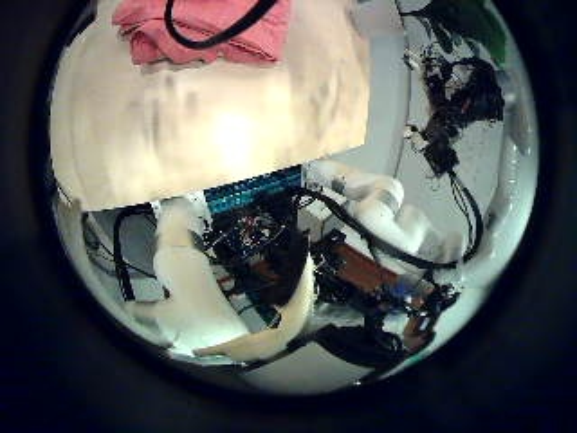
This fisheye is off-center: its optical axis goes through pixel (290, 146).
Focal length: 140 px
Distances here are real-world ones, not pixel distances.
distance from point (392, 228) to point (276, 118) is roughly 35.7 cm
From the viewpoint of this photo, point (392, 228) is 21.1 cm away.
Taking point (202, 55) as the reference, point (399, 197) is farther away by 10.0 cm.
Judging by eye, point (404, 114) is 80.6 cm from the camera.
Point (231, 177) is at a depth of 28.5 cm.
